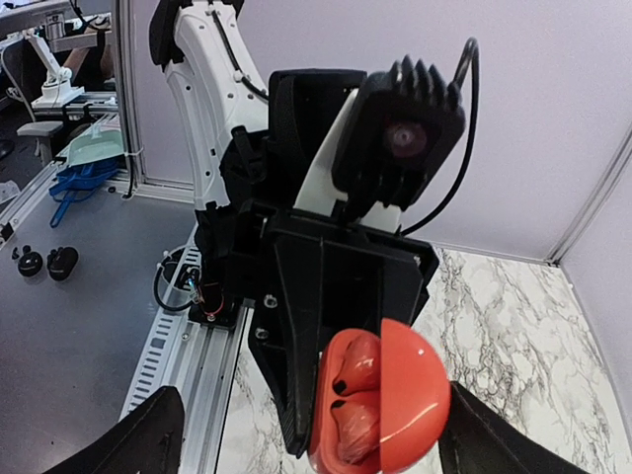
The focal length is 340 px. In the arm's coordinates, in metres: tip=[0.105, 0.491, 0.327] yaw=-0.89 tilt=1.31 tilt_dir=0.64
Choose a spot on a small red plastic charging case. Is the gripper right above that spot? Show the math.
Small red plastic charging case: pixel (411, 397)
Going straight down, the gripper lands at: (311, 407)
Offset right in the image ≈ 0.021 m
Offset up in the image ≈ -0.006 m (measured parallel to the ground, though from here the point appears above the landing spot)
Image right, in the arm's axes = (cos(yaw), sin(yaw)) = (cos(-0.89), sin(-0.89)) = (0.629, -0.777)
Image up, in the arm's axes = (-sin(yaw), cos(yaw)) = (0.777, 0.629)
Move = offset right × image right + offset up × image up = 0.021 × (0.629, -0.777) + (-0.006) × (0.777, 0.629) = (0.009, -0.020) m
Target = tip + move = (0.105, 0.491) + (0.009, -0.020) = (0.114, 0.471) m
Length of the move = √(0.009² + (-0.020)²) = 0.022 m
Lined up (within 0.02 m)? 0.022 ≥ 0.02, so no
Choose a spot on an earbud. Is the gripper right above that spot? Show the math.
Earbud: pixel (358, 375)
Going straight down, the gripper lands at: (311, 407)
Offset right in the image ≈ 0.010 m
Offset up in the image ≈ 0.005 m
Image right, in the arm's axes = (cos(yaw), sin(yaw)) = (cos(-0.89), sin(-0.89)) = (0.629, -0.777)
Image up, in the arm's axes = (-sin(yaw), cos(yaw)) = (0.777, 0.629)
Move = offset right × image right + offset up × image up = 0.010 × (0.629, -0.777) + 0.005 × (0.777, 0.629) = (0.010, -0.005) m
Target = tip + move = (0.105, 0.491) + (0.010, -0.005) = (0.115, 0.486) m
Length of the move = √(0.010² + (-0.005)²) = 0.011 m
Lined up (within 0.02 m)? 0.011 < 0.02, so yes
